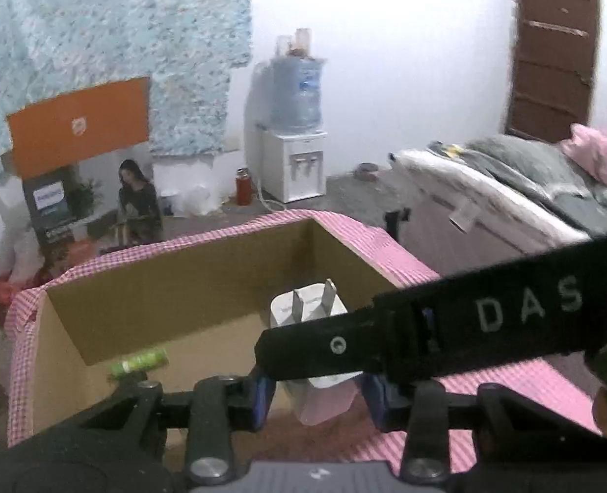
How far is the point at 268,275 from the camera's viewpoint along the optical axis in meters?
0.415

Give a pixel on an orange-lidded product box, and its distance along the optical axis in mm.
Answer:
(80, 127), 889 mm

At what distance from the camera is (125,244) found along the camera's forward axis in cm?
113.9

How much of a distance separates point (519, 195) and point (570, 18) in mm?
2522

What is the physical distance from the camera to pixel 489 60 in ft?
7.528

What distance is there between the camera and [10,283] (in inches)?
40.60

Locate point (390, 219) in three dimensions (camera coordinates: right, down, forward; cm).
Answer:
(22.0, -7.1, 90.8)

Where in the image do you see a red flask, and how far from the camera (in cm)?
[242,186], 181.0 cm

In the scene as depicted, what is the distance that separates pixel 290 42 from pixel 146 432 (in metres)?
1.811

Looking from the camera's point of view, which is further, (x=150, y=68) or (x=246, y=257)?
(x=150, y=68)

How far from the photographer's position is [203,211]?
176.1 centimetres

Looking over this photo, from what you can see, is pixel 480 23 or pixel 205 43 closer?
pixel 205 43

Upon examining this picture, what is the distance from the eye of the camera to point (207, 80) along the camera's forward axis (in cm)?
161.2

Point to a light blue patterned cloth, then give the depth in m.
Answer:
(119, 39), 1.323 m

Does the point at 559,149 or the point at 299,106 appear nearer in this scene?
the point at 559,149

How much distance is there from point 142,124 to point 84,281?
2.799ft

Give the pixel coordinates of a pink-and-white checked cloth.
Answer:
[363, 235]

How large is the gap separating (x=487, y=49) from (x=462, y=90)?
457 millimetres

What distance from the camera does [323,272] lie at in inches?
16.26

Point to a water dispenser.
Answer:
(293, 162)

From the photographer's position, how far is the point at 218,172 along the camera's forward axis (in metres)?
1.857

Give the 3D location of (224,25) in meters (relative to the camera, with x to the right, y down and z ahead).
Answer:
(-0.391, -1.078, 1.513)
